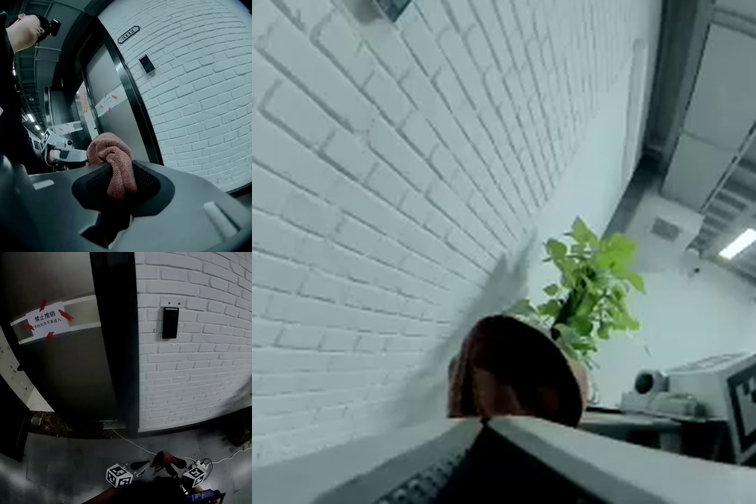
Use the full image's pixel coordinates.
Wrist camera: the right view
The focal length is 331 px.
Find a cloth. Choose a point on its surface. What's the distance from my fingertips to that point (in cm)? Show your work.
Where the fingertips would meet: at (508, 418), depth ~ 11.0 cm
Cloth: at (517, 368), depth ~ 17.4 cm
Ahead = object depth - fingertip depth = 17.4 - 11.0 = 6.4 cm
Right of the fingertips ~ 0.9 cm
Down from the fingertips ~ 0.2 cm
Total distance = sqrt(ahead**2 + right**2 + down**2) = sqrt(6.4**2 + 0.9**2 + 0.2**2) = 6.5 cm
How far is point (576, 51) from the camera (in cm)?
111.1
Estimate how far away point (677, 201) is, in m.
3.65
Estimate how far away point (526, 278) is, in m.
1.80
